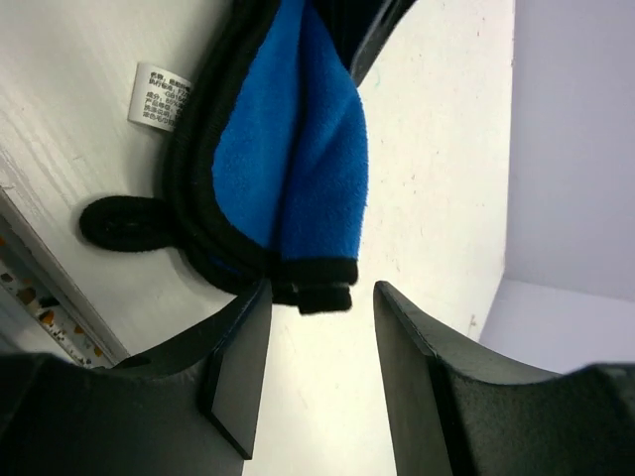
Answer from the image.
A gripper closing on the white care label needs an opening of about 1.8 cm.
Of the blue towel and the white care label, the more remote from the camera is the blue towel.
